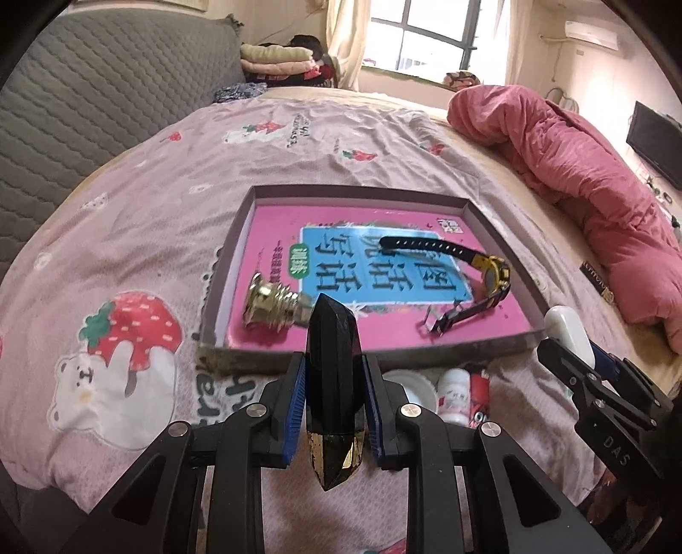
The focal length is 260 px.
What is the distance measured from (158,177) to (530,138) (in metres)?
0.981

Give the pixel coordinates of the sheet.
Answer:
[171, 192]

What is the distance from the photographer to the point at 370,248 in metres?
0.273

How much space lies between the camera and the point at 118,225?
25.9cm

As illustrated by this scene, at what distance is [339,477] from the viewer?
9.2cm

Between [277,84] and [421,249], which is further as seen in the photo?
[277,84]

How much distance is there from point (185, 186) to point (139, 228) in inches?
4.52

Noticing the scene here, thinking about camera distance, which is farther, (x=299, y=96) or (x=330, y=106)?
(x=299, y=96)

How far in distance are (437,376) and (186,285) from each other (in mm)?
237

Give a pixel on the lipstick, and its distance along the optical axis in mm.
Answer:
(335,384), 103 mm

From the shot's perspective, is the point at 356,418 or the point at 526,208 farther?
the point at 526,208

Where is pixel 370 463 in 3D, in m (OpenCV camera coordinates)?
(0.022, 0.112, 0.144)

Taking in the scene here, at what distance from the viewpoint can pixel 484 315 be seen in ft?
0.740

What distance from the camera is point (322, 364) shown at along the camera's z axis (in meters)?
0.106

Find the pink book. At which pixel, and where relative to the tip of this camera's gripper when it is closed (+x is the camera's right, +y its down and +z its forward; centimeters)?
(273,222), offset (-7.3, -11.5, 16.1)

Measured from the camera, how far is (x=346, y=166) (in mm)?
421

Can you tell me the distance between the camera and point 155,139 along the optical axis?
48.3 centimetres

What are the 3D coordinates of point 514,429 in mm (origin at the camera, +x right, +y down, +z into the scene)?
(146, 113, 158)

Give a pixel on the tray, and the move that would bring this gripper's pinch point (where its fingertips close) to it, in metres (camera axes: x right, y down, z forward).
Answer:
(222, 273), offset (-0.095, -0.050, 0.073)

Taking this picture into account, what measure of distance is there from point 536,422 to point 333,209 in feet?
1.069

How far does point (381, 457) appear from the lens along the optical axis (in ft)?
0.205
